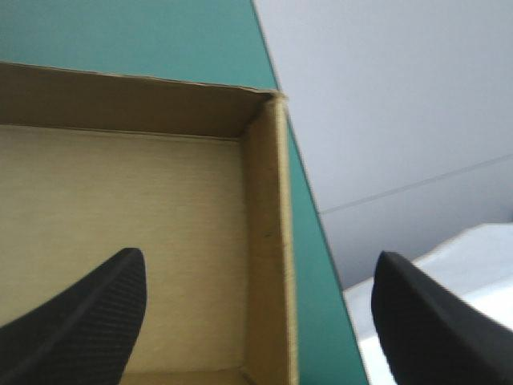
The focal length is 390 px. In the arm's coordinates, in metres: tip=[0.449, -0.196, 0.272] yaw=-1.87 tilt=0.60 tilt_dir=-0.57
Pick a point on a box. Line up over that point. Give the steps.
Box: at (170, 168)
Where the gripper would land: (210, 265)
Gap right in the image ≈ -0.034 m
Gap up in the image ≈ 0.074 m
Image right, in the arm's axes = (cos(yaw), sin(yaw)) = (cos(-1.87), sin(-1.87)) = (-0.295, -0.956)
Image up, in the arm's axes = (-sin(yaw), cos(yaw)) = (0.956, -0.295)
Move = gap right × image right + gap up × image up = -0.034 × (-0.295, -0.956) + 0.074 × (0.956, -0.295) = (0.081, 0.011) m
New position = tip + move = (0.449, -0.196) + (0.081, 0.011) = (0.530, -0.185) m
Length of the move = √(0.081² + 0.011²) = 0.082 m
Lined up already (within 0.02 m)? 0.082 ≥ 0.02, so no
